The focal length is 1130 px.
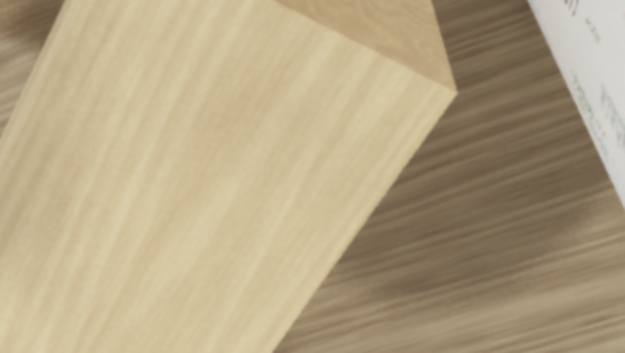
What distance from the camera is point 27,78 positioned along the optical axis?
24.7cm

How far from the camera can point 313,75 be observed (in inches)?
6.38

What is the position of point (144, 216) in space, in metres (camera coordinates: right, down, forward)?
(-0.026, 0.006, 0.174)

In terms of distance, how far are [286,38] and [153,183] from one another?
0.102 ft

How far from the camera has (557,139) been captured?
0.26 metres

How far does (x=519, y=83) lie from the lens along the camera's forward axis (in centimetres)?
25.1

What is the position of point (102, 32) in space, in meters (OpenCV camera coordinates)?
(-0.029, -0.020, 0.157)

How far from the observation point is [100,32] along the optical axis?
15.7cm

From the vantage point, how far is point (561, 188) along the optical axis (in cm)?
26.6

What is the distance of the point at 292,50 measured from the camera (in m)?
0.16

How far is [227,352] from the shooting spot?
0.19 metres
